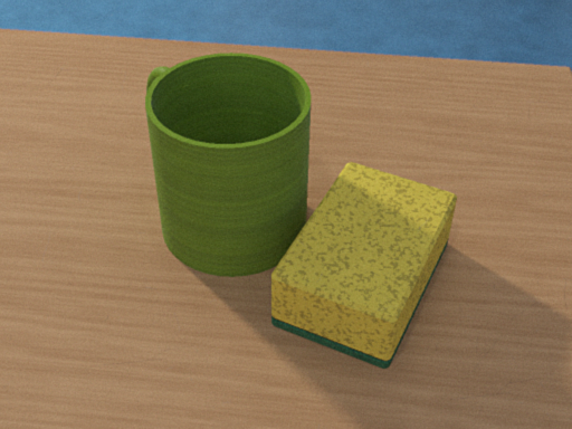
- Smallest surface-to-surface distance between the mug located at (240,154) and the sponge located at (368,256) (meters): 0.011m
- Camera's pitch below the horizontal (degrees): 43 degrees
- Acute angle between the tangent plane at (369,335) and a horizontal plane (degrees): 90 degrees
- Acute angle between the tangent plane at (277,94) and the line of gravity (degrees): 0 degrees
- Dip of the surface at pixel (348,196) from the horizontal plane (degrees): 0 degrees
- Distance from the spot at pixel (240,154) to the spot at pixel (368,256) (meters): 0.082m
